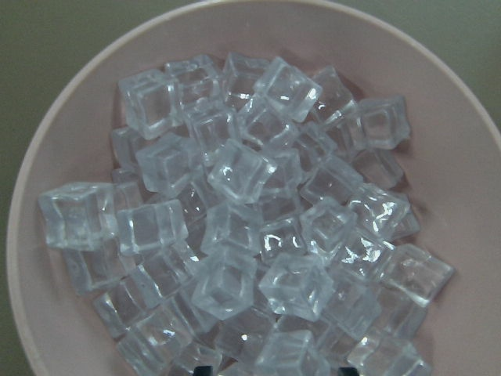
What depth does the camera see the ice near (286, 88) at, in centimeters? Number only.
19.0

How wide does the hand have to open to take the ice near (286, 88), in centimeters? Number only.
3.0

